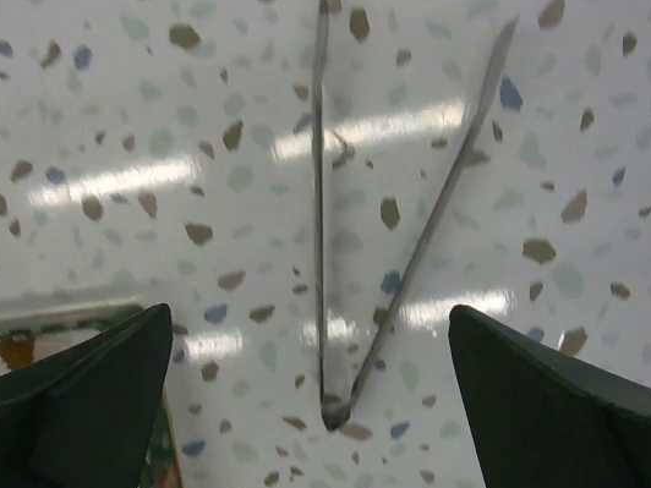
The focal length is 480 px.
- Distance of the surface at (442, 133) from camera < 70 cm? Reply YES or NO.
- YES
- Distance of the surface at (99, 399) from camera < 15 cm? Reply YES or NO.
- YES
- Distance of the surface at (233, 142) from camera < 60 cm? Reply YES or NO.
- YES
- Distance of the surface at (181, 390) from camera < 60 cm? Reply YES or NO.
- YES
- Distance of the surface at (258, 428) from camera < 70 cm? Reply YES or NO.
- YES
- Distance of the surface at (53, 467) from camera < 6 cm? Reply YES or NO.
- NO
